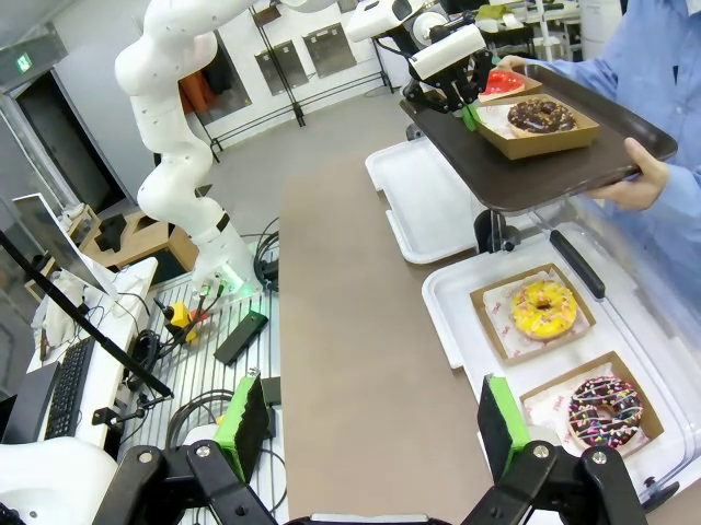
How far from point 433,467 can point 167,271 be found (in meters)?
2.474

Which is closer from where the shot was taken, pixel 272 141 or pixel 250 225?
pixel 250 225

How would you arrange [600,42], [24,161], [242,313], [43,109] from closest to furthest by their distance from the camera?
[242,313]
[600,42]
[24,161]
[43,109]

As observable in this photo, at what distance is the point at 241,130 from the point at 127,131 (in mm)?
1351

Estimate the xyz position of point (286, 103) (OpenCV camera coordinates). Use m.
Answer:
(-0.725, -1.882, 4.148)

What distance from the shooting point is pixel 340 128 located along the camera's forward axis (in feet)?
11.848

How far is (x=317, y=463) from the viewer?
48.6 centimetres

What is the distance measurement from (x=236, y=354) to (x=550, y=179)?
74.2 centimetres

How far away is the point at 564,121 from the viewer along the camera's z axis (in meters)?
0.421

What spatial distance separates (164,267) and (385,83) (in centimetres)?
312.5

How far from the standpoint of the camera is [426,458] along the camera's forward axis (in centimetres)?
44.4

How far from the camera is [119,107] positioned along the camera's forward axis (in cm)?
362.5

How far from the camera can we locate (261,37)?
361.5 cm

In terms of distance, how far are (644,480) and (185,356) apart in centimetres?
98.2

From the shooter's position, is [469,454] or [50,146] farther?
[50,146]

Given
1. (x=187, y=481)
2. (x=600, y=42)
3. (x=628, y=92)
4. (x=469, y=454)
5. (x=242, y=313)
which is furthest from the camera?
(x=600, y=42)

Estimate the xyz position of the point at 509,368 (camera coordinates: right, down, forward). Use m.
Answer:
(0.207, 0.127, 0.480)

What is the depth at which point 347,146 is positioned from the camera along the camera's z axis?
10.672ft

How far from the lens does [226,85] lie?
12.762 feet

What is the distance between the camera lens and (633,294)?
1.537 ft

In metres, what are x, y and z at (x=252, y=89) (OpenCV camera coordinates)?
(-1.086, -2.006, 3.974)

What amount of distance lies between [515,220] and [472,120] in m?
0.242

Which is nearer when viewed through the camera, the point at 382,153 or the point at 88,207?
the point at 382,153
